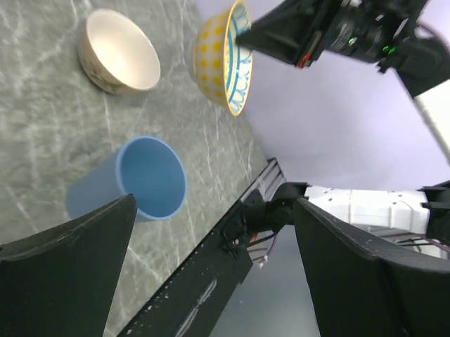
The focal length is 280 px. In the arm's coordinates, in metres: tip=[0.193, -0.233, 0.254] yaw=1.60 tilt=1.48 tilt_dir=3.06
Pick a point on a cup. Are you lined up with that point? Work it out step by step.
Cup: pixel (145, 170)
Where the gripper would land if lowered vertically: (30, 261)
Gap right in the picture ≈ 0.058 m
Gap up in the picture ≈ 0.105 m
Picture right, in the arm's axes = (cos(yaw), sin(yaw)) = (cos(1.60), sin(1.60)) = (-0.029, 1.000)
Picture up, in the arm's axes = (-sin(yaw), cos(yaw)) = (-1.000, -0.029)
Move = gap right × picture right + gap up × picture up = 0.058 × (-0.029, 1.000) + 0.105 × (-1.000, -0.029) = (-0.107, 0.055) m
New position = tip + move = (0.193, -0.233) + (-0.107, 0.055) = (0.086, -0.178) m
Length of the move = √((-0.107)² + 0.055²) = 0.120 m
Lined up (within 0.02 m)? 0.120 ≥ 0.02, so no
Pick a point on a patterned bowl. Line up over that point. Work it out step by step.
Patterned bowl: pixel (222, 64)
Where the gripper would land if lowered vertically: (30, 261)
Gap right in the picture ≈ 0.029 m
Gap up in the picture ≈ 0.160 m
Picture right, in the arm's axes = (cos(yaw), sin(yaw)) = (cos(1.60), sin(1.60)) = (-0.029, 1.000)
Picture up, in the arm's axes = (-sin(yaw), cos(yaw)) = (-1.000, -0.029)
Move = gap right × picture right + gap up × picture up = 0.029 × (-0.029, 1.000) + 0.160 × (-1.000, -0.029) = (-0.161, 0.024) m
New position = tip + move = (0.193, -0.233) + (-0.161, 0.024) = (0.032, -0.209) m
Length of the move = √((-0.161)² + 0.024²) = 0.163 m
Lined up already (within 0.02 m)? 0.163 ≥ 0.02, so no
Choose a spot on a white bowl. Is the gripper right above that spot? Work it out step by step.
White bowl: pixel (117, 56)
Where the gripper would land if lowered vertically: (30, 261)
Gap right in the picture ≈ 0.003 m
Gap up in the picture ≈ 0.295 m
Picture right, in the arm's axes = (cos(yaw), sin(yaw)) = (cos(1.60), sin(1.60)) = (-0.029, 1.000)
Picture up, in the arm's axes = (-sin(yaw), cos(yaw)) = (-1.000, -0.029)
Move = gap right × picture right + gap up × picture up = 0.003 × (-0.029, 1.000) + 0.295 × (-1.000, -0.029) = (-0.295, -0.006) m
New position = tip + move = (0.193, -0.233) + (-0.295, -0.006) = (-0.102, -0.239) m
Length of the move = √((-0.295)² + (-0.006)²) = 0.295 m
Lined up (within 0.02 m)? 0.295 ≥ 0.02, so no
